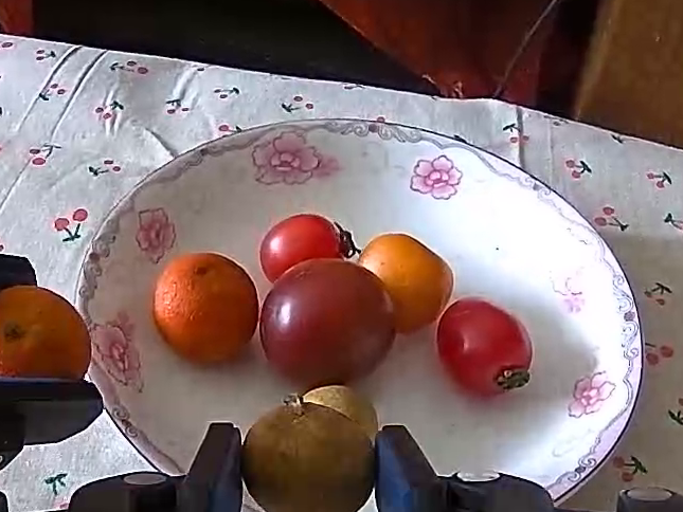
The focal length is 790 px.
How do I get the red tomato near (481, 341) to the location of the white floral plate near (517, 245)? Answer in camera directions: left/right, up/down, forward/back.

right 1.0 inches, then up 1.2 inches, then forward 2.0 inches

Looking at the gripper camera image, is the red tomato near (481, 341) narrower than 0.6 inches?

no

